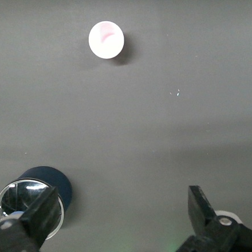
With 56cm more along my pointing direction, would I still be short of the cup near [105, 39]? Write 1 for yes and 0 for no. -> 0
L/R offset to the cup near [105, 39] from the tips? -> Left: 2.5in
